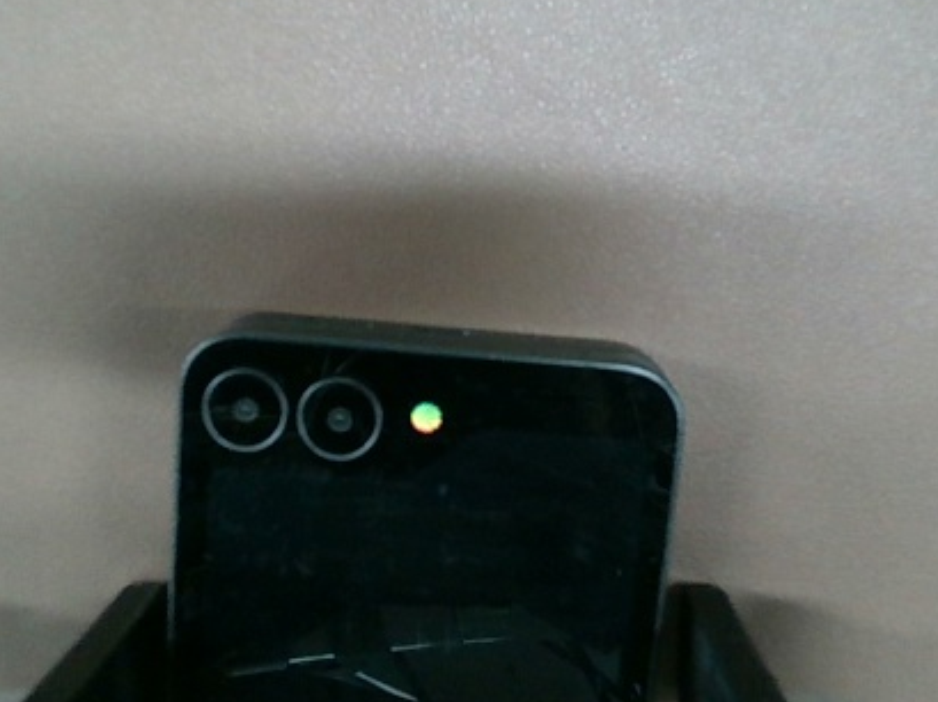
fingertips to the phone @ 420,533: 45 millimeters
